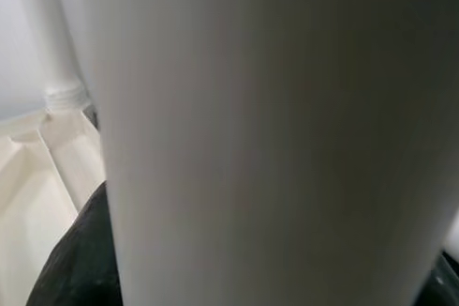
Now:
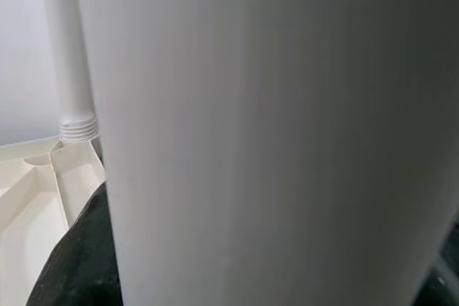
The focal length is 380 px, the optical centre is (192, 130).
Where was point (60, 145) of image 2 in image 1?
[48, 118]
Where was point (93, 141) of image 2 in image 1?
[85, 110]
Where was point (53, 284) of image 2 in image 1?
on the gripper
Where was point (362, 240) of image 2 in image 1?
out of view
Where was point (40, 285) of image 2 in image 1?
on the gripper
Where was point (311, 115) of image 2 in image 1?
out of view
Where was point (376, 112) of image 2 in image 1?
out of view
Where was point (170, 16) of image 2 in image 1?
out of view
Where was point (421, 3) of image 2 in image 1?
out of view
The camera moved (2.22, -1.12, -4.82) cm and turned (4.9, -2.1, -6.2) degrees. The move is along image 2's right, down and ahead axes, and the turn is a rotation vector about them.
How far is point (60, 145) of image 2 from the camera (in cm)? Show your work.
Same point in image 1: (48, 118)
Lens distortion: small
Corrected for the turn = (48, 118) rotated by (-4.9, 2.1, 6.2) degrees = (64, 136)
Parallax in y = 136 - 145 = -9 px, too small to triangulate
Estimated depth ≈ 49.2 cm
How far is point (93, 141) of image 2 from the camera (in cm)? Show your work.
Same point in image 1: (85, 110)
Lens distortion: small
Corrected for the turn = (85, 110) rotated by (-4.9, 2.1, 6.2) degrees = (101, 132)
Parallax in y = 132 - 141 = -9 px, too small to triangulate
Estimated depth ≈ 46.7 cm
